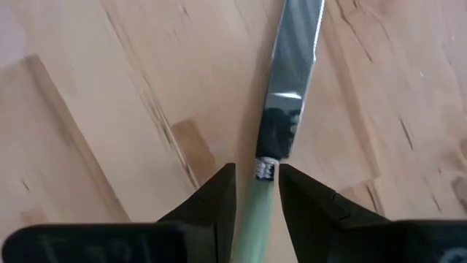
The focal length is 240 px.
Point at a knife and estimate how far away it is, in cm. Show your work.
Pixel: (294, 51)
Opposite edges: (259, 127), (295, 134)
Size in the image = sqrt((295 - 259)^2 + (134 - 127)^2) = 37 px
Physical size: about 1.7 cm
Depth = focal length * physical size / size in the image = 240 * 1.7 / 37 = 11.0 cm
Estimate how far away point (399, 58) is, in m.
0.107
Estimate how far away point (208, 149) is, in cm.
11.9
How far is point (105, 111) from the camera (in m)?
0.117
